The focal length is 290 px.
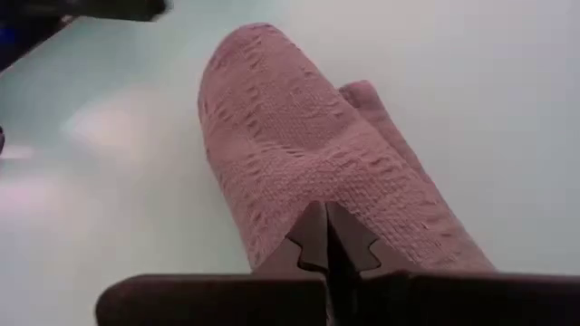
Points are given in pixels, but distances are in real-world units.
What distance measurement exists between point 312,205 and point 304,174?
0.091ft

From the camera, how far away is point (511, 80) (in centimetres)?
17.1

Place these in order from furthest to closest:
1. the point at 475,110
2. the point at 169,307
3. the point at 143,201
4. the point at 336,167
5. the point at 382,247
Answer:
1. the point at 143,201
2. the point at 475,110
3. the point at 336,167
4. the point at 382,247
5. the point at 169,307

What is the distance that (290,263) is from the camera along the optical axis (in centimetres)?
6.1

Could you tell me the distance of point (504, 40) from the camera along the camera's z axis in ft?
0.614

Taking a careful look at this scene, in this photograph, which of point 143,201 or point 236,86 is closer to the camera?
point 236,86

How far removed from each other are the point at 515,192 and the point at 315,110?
10.4 cm

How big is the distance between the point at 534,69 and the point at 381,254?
17.5cm

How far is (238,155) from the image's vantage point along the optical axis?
15.0cm

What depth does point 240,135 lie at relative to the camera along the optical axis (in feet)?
0.508

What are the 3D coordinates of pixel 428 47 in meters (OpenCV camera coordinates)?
(0.100, -0.085, 0.212)

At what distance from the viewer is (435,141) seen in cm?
17.2

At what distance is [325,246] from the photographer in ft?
0.241

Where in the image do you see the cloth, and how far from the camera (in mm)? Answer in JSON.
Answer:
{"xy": [299, 154], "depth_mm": 137}

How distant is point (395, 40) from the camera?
0.756ft

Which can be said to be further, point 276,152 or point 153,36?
point 153,36

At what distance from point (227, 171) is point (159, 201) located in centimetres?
11.5

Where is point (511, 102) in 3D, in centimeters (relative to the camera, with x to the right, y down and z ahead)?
(12.5, -3.5, 16.4)
